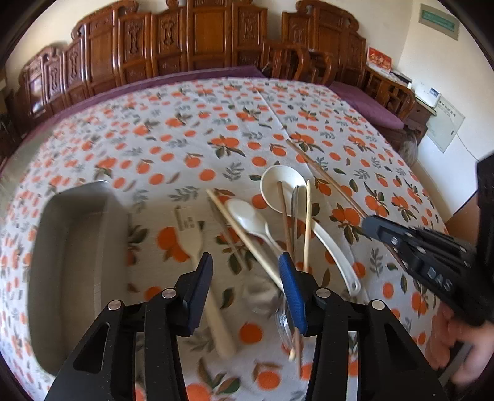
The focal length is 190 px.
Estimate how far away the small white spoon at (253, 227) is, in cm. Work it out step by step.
Physical size ~ 2.2 cm
Opposite edges: (249, 233), (263, 217)
Apparent size = sqrt((263 - 249)**2 + (233 - 217)**2) = 21 px
Distance = focal length * physical size / apparent size = 190 * 2.2 / 21 = 19.9 cm
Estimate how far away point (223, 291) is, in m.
0.17
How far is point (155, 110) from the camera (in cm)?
35.2
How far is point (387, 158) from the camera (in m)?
0.33
